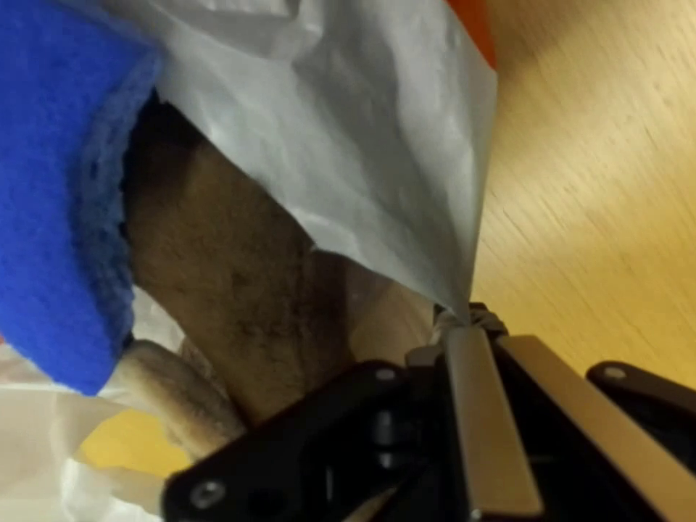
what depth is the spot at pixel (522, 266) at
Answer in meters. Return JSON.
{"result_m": 0.239}
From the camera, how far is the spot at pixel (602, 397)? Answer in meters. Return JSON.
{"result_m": 0.103}
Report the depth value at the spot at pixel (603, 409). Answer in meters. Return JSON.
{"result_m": 0.098}
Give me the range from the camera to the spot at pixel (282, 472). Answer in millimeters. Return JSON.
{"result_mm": 89}
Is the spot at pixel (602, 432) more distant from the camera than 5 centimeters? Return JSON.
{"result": true}
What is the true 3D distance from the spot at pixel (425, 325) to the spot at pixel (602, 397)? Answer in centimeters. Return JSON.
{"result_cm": 5.8}
